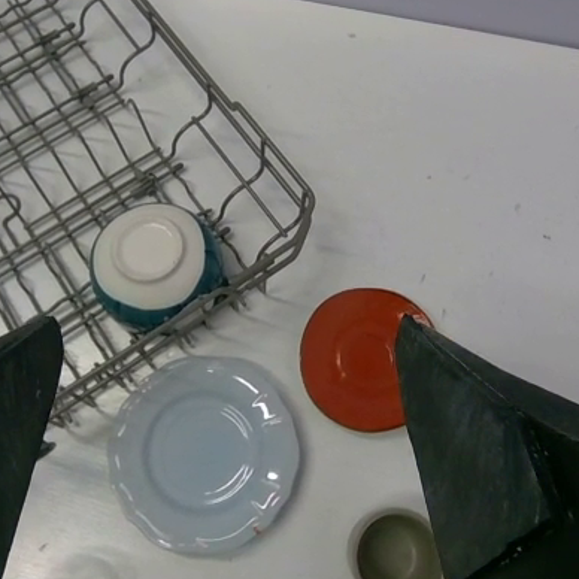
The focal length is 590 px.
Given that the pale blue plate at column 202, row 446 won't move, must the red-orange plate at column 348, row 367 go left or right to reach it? left
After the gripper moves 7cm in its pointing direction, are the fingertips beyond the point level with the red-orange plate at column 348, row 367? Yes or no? No
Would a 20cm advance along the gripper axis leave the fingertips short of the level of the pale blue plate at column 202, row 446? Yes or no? No
